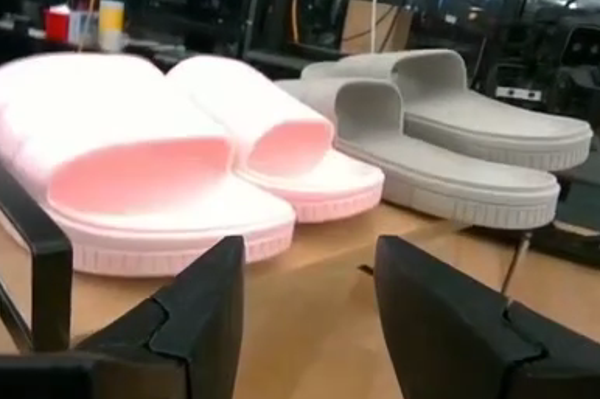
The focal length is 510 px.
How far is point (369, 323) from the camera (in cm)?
45.1
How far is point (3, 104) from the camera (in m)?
0.20
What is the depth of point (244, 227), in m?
0.18
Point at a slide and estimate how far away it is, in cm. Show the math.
Position in the image: (457, 120)
Opposite edges: (359, 54), (570, 167)
Span in the image = √((570 − 359)² + (167 − 54)²) = 239 px
Physical span ≈ 18.9 cm
Distance = focal length × physical span ÷ span in the image = 510 × 18.9 ÷ 239 = 40.3 cm
